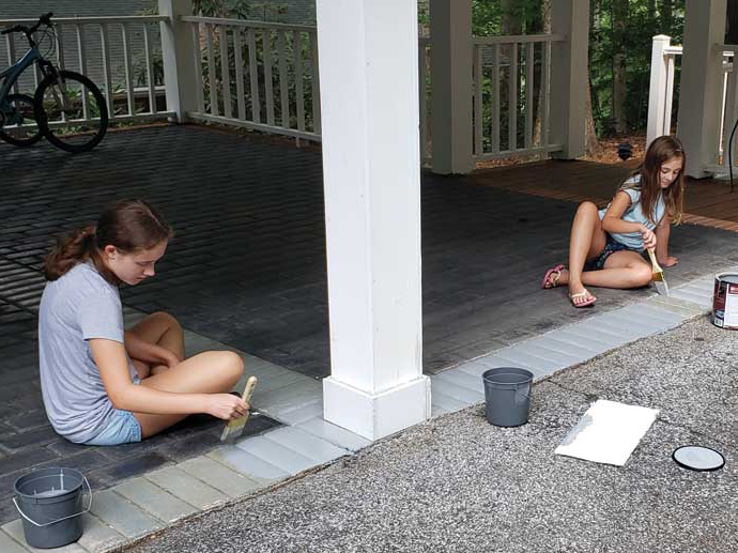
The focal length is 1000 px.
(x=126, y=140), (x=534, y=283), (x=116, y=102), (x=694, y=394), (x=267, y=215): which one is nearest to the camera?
(x=694, y=394)

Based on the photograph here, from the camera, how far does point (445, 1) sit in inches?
275

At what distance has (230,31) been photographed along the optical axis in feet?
33.1

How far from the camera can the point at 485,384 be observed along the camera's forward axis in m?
3.24

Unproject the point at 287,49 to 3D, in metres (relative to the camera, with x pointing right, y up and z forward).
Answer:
(-0.73, 2.01, 8.88)

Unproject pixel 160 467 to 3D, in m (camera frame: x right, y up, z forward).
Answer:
(-0.62, -0.57, 2.95)

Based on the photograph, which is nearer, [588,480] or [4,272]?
[588,480]

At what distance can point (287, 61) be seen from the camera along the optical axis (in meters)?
8.84

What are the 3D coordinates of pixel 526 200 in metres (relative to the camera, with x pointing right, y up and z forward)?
(1.04, 0.50, 6.62)

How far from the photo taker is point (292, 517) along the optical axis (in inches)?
106

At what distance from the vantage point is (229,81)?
9609mm

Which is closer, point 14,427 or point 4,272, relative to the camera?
point 14,427

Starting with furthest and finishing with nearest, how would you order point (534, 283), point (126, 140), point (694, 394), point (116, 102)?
point (116, 102) > point (126, 140) > point (534, 283) > point (694, 394)

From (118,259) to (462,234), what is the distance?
310cm

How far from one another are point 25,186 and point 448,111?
3.08 metres

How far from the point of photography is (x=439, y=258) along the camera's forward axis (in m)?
5.23

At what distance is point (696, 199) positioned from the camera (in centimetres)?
659

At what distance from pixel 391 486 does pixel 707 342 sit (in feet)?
5.80

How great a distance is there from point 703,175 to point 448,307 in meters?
3.53

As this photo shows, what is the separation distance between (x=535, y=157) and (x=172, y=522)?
20.0 feet

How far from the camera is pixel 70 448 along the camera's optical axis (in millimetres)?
3062

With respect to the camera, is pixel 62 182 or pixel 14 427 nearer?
pixel 14 427

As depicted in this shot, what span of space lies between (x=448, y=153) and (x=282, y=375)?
404 centimetres
